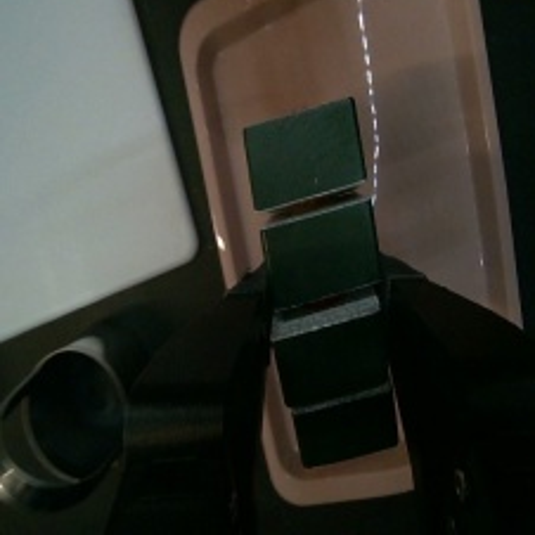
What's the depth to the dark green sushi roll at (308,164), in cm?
~10.3 cm

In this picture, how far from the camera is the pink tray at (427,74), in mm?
~195 mm

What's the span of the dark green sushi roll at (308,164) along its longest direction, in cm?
~3.1 cm

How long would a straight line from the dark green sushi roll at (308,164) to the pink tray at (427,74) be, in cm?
~12.2 cm

